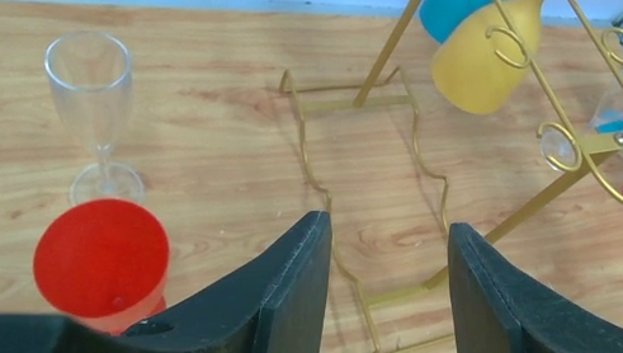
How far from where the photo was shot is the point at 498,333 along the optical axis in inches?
2.94

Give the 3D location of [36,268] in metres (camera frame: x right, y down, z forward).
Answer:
(-0.173, 0.058, 0.376)

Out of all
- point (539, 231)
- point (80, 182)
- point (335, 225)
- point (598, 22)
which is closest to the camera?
point (80, 182)

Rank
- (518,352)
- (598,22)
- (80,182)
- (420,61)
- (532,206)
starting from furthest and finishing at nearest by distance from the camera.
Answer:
1. (598,22)
2. (420,61)
3. (80,182)
4. (532,206)
5. (518,352)

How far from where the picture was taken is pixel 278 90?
68.8 cm

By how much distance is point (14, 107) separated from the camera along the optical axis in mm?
599

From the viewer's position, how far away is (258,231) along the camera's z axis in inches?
23.44

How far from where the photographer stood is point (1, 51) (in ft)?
2.05

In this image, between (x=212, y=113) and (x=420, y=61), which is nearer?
(x=212, y=113)

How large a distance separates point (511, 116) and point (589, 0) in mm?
345

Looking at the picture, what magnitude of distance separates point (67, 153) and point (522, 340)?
0.59 metres

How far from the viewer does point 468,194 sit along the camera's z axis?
682 mm

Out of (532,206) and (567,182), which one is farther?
(532,206)

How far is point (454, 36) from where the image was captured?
0.49 m

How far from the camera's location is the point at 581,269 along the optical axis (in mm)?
668

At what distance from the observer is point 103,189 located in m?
0.58

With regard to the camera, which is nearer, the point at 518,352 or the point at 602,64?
the point at 518,352

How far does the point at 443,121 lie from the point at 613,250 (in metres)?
0.29

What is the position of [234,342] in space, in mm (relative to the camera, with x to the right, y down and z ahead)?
(-9, 19, 67)

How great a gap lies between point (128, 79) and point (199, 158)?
0.693 ft

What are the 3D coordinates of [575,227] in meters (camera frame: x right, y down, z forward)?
(0.354, 0.070, 0.697)

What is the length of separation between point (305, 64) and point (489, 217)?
0.31 metres

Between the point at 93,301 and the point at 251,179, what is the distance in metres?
0.21
